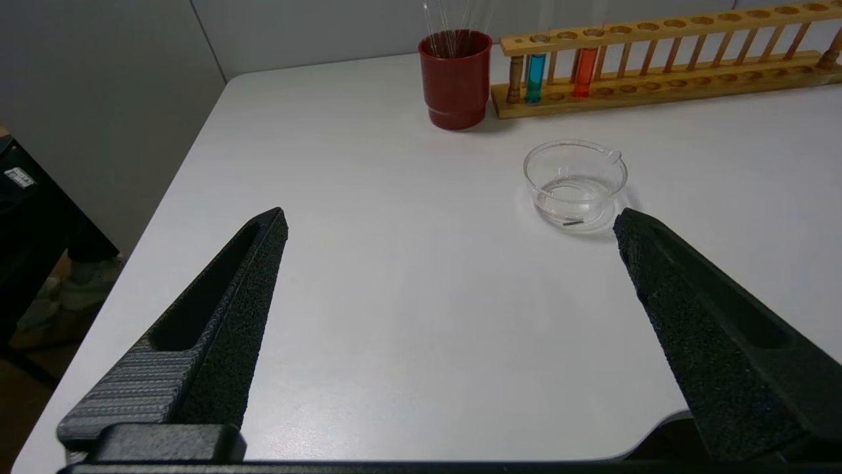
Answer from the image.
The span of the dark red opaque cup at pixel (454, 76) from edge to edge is 7.3 cm.
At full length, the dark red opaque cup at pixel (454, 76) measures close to 11.1 cm.
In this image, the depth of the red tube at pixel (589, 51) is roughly 46.5 cm.
